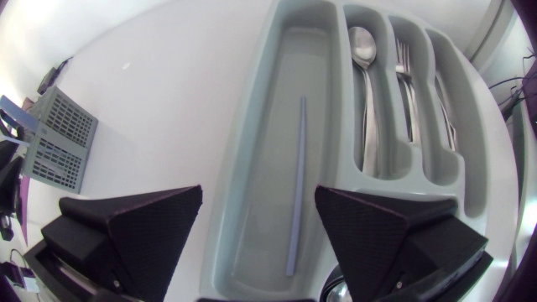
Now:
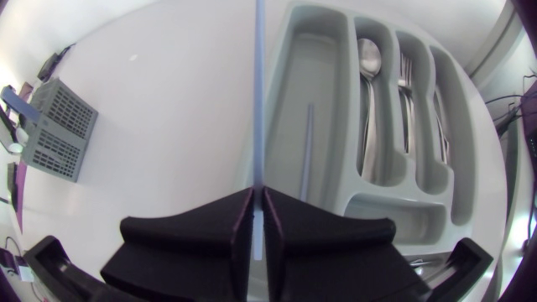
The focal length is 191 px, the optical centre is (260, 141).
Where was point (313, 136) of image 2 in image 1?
[307, 131]
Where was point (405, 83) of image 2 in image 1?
[404, 69]
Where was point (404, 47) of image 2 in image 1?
[398, 32]
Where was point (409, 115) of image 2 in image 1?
[410, 102]
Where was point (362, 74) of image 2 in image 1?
[356, 62]
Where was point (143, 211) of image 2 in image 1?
hidden
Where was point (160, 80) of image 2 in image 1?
[151, 87]
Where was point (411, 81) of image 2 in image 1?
[410, 67]
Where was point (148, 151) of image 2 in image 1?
[140, 158]
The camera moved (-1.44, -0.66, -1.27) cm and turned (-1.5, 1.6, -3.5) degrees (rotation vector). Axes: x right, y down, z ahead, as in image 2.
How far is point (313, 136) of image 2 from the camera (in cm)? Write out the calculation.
In image 1: (307, 131)
Lens distortion: small
With the camera's turn undone = (307, 131) rotated by (1.5, -1.6, 3.5) degrees = (302, 129)
Disparity in x = 302 - 313 = -11 px
Pixels from centre = 302 - 260 = 42 px
Depth = (focal length * move right - pixels from centre * move ahead) / disparity = (191 * (-1.44) - 42 * (-1.27)) / (-11) = (-275.04 - (-53.34)) / (-11) = -221.7 / (-11) = 20.2 cm
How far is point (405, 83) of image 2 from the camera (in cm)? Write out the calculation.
In image 1: (404, 69)
Lens distortion: too large to triangulate
Estimated depth: about 20.5 cm
